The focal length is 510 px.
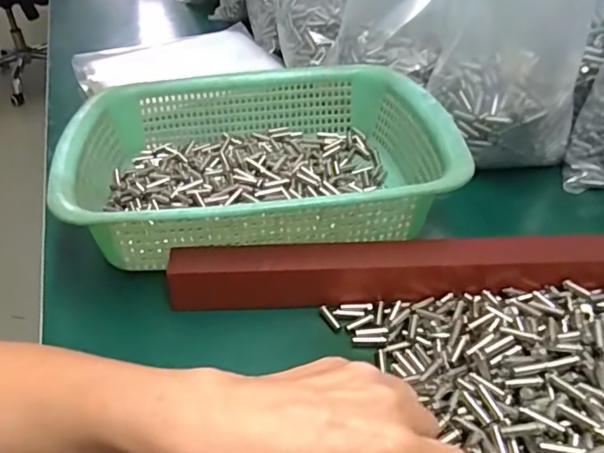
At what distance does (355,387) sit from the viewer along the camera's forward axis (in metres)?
0.235

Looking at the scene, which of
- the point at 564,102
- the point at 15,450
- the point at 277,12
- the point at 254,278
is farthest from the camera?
the point at 277,12

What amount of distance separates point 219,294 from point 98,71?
43.6 centimetres

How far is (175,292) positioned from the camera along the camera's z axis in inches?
13.34

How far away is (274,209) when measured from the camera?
322 mm

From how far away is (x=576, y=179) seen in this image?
18.95 inches

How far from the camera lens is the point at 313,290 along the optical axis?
1.165 feet

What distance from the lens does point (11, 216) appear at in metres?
1.778

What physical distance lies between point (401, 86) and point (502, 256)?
183 millimetres

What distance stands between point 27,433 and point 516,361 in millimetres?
262

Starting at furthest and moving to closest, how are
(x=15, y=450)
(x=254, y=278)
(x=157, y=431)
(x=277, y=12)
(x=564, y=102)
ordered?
(x=277, y=12) → (x=564, y=102) → (x=254, y=278) → (x=15, y=450) → (x=157, y=431)

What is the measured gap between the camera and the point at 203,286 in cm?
33.8

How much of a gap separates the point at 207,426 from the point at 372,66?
0.386 metres

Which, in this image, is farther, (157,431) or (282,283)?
(282,283)

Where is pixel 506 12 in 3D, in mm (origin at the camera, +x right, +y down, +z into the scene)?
(177, -187, 458)

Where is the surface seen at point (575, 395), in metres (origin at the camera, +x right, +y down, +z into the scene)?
(0.144, 0.090, 0.290)

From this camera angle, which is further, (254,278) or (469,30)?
(469,30)

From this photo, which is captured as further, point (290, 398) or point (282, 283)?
point (282, 283)

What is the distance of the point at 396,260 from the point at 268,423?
0.164 meters

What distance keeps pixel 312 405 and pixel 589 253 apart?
23.5cm

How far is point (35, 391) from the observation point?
244mm

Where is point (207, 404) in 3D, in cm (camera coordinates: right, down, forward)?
(-4.2, 7.8, 22.3)

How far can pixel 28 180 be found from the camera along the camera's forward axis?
1850 mm
